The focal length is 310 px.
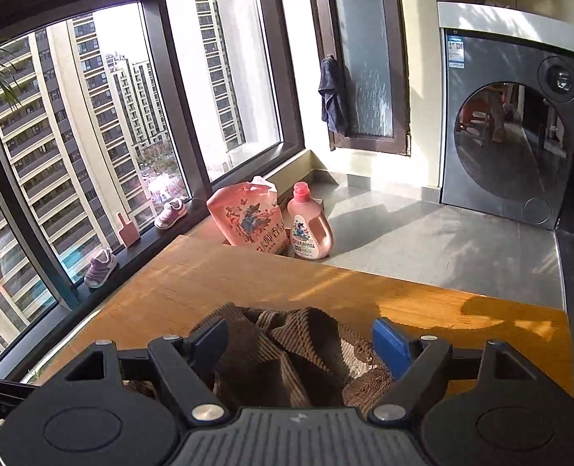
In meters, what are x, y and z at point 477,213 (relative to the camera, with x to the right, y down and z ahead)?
(0.899, -0.106, 1.278)

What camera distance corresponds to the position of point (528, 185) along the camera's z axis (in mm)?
1025

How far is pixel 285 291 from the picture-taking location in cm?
36.9

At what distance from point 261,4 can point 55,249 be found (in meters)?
1.42

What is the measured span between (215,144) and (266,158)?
308mm

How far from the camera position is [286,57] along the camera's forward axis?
4.667 feet

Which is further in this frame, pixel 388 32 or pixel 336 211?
pixel 336 211

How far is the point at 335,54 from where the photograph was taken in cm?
131.2

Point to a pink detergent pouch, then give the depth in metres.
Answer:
(249, 221), 1.122 metres

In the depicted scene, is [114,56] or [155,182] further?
[155,182]

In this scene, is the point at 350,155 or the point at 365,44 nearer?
the point at 365,44

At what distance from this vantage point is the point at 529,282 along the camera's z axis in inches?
34.88

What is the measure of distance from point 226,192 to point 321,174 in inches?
33.37

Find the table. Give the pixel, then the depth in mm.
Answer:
[295, 283], 377 mm

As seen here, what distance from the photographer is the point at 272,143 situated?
1.70m

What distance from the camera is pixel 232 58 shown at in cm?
132.1

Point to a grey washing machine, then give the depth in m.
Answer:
[510,135], 0.976 m

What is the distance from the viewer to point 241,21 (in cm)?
127.5

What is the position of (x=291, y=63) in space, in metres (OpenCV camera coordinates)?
(0.017, -0.888, 1.453)

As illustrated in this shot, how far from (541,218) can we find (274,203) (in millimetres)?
1186
